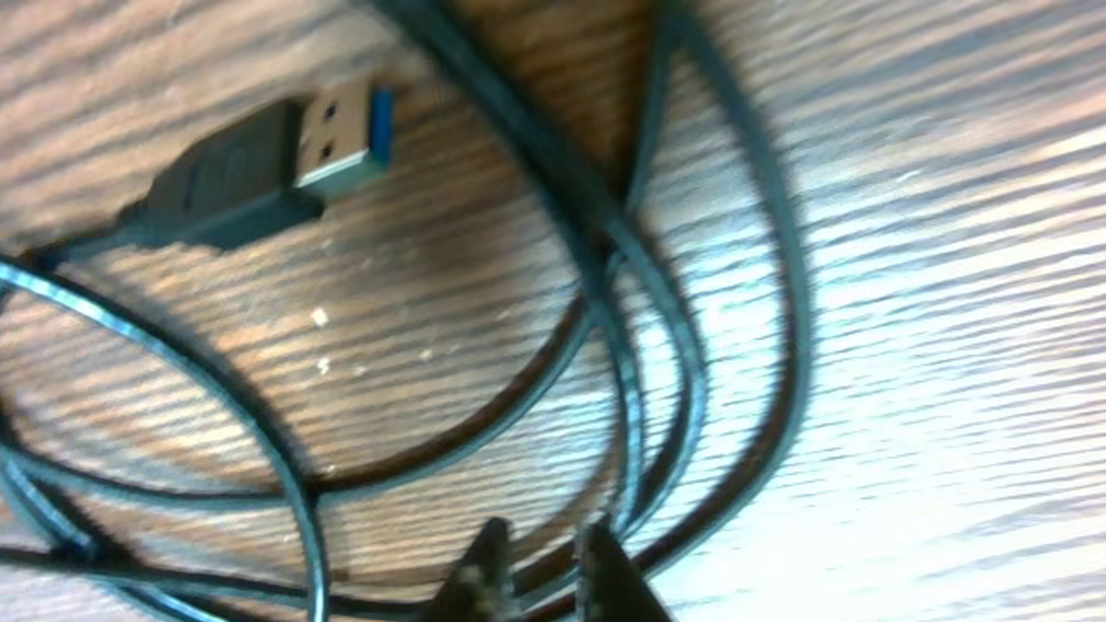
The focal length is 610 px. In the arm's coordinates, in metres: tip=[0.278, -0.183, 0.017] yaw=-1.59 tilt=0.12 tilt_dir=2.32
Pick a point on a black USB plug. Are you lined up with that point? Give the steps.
Black USB plug: at (257, 179)
Where the gripper would land: (560, 441)
Error right in the picture: about -0.039 m
Error up in the picture: about 0.054 m
Picture right, in the arm's axes = (cos(yaw), sin(yaw)) = (cos(-1.59), sin(-1.59)) = (-0.019, -1.000)
Picture up, in the arm's axes = (-sin(yaw), cos(yaw)) = (1.000, -0.019)
Move = error right * picture right + error up * picture up = -0.039 * (-0.019, -1.000) + 0.054 * (1.000, -0.019) = (0.055, 0.038) m
Target = tip + move = (0.278, -0.183) + (0.055, 0.038) = (0.333, -0.145) m
Distance to move = sqrt(0.055^2 + 0.038^2) = 0.067 m
Lined up (within 0.02 m)? 0.067 >= 0.02, so no
